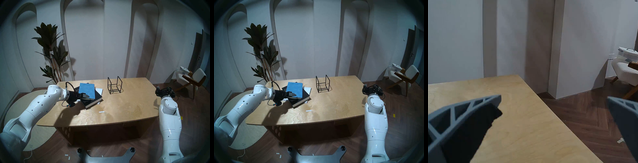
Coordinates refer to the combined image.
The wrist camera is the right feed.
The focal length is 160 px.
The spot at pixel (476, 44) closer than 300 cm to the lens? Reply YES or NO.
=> YES
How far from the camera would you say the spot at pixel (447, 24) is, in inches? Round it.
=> 45 in
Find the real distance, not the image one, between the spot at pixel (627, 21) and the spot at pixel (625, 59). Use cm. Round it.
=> 82 cm
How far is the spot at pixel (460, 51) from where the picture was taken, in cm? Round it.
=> 125 cm
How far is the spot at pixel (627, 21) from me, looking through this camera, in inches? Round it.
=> 89 in
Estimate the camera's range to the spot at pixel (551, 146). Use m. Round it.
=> 0.31 m
